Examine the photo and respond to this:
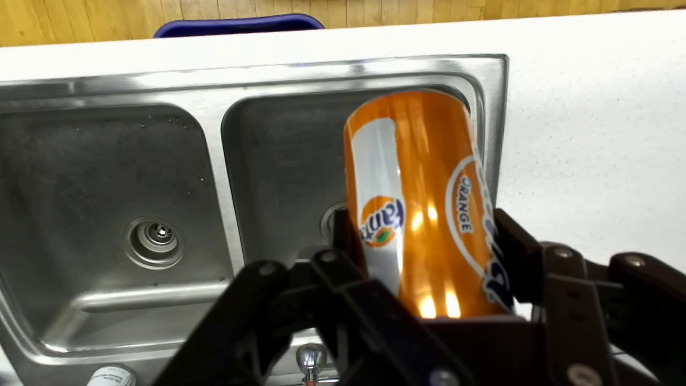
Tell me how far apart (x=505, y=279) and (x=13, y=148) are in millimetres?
790

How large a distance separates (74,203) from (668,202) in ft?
3.35

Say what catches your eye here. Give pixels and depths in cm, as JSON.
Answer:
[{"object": "sink", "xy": [220, 161], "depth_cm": 56.5}, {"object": "orange Fanta can", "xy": [418, 177], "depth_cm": 13.8}]

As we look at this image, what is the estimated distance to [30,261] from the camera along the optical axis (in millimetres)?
680

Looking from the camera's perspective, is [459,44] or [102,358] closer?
[459,44]

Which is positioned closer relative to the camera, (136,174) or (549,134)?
(549,134)

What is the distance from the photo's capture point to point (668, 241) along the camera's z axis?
2.223ft

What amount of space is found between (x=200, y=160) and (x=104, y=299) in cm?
35.2

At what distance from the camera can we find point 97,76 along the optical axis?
507 millimetres

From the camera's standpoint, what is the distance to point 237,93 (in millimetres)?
529

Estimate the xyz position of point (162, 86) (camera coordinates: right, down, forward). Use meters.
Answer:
(-0.243, -0.135, 0.516)

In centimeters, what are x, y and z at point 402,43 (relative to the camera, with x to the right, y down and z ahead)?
(7.4, -19.1, 51.5)

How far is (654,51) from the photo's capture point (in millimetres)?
543

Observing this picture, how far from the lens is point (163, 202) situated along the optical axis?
72.5 cm

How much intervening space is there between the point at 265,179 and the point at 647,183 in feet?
2.08

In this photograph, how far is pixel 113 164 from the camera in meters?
0.68

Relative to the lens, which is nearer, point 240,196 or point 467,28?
point 467,28

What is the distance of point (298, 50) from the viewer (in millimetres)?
510
